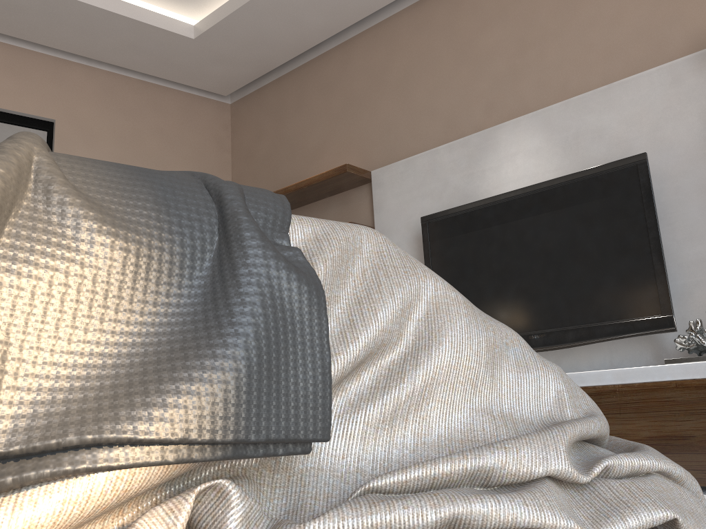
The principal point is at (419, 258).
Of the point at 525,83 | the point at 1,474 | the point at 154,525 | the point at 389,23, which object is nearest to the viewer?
the point at 1,474

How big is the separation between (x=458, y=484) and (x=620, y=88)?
7.93 feet

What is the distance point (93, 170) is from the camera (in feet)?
1.55

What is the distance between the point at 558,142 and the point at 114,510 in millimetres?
2559

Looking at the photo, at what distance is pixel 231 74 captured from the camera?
4014 mm

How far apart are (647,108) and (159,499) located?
2479 millimetres

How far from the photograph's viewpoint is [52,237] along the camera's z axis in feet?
1.32

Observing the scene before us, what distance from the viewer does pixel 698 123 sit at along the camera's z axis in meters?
2.36

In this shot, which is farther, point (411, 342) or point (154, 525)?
point (411, 342)

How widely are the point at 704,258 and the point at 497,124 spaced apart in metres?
1.18

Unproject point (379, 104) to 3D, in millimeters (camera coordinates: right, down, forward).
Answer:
(-230, -888, 3491)

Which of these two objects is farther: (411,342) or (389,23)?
(389,23)

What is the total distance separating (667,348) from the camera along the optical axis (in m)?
2.34

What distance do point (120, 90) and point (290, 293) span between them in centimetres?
400

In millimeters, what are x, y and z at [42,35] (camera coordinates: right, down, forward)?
(-2142, -1268, 3445)

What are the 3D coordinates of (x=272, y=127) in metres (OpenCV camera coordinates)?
(-0.99, -0.88, 4.07)

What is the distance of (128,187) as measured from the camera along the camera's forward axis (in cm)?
48

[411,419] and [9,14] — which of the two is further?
[9,14]

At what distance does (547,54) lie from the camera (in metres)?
2.86

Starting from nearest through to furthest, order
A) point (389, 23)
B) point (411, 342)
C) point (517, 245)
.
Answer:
point (411, 342)
point (517, 245)
point (389, 23)

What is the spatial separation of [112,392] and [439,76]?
10.1ft

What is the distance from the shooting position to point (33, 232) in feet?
1.30

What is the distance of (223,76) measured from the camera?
403cm
